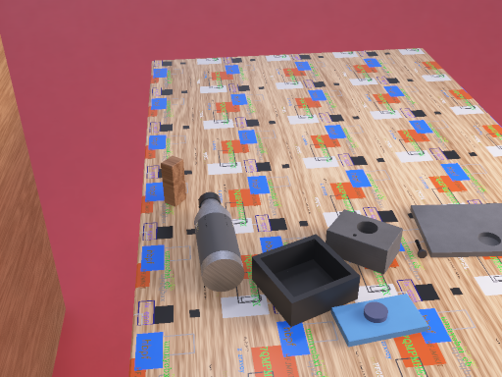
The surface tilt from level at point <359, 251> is 90°.
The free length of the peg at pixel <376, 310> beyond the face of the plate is 0.007m.
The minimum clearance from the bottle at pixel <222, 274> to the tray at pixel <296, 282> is 0.011m.
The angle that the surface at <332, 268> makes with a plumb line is 0°.
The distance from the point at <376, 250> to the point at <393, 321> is 0.096m.
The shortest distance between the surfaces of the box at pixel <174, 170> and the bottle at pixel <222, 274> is 0.043m.
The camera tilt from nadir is 57°.
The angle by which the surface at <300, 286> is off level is 0°.
